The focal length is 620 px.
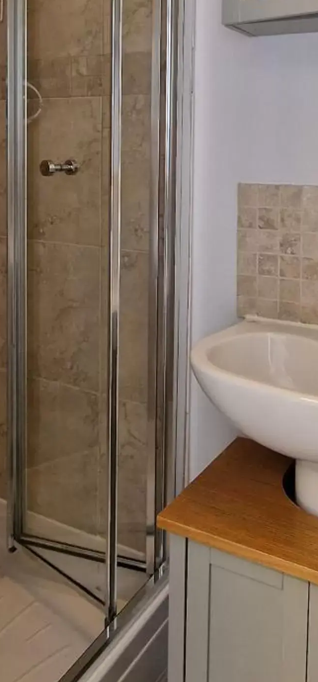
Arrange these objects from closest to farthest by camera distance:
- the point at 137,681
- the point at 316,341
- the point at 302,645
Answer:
the point at 302,645
the point at 316,341
the point at 137,681

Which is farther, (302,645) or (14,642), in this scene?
(14,642)

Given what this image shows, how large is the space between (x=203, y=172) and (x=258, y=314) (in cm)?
35

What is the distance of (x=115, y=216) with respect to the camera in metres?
1.33

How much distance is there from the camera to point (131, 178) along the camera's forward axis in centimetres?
135

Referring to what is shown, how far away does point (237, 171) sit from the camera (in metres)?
1.34

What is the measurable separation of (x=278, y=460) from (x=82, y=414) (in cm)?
54

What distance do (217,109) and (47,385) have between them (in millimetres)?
840

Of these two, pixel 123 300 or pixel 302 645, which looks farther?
pixel 123 300

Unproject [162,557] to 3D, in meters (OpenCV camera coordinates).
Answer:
(0.01, 0.48, 1.63)

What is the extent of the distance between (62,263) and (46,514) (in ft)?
2.18

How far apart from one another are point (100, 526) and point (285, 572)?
0.67 meters

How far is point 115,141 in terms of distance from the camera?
1290 millimetres

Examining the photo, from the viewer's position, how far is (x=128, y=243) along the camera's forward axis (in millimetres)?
1401

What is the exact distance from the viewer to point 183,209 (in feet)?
4.71

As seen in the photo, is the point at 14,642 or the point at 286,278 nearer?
the point at 286,278

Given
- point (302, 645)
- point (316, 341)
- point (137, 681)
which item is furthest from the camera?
point (137, 681)

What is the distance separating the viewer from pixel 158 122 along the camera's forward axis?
52.5 inches

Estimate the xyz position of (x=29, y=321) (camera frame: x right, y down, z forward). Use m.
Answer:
(-0.34, -0.07, 1.71)

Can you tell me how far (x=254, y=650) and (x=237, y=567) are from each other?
12cm

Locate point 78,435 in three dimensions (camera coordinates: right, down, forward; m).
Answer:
(-0.19, 0.21, 1.65)

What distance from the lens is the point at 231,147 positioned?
4.37 ft

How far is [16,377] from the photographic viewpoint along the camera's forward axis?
70.3 inches
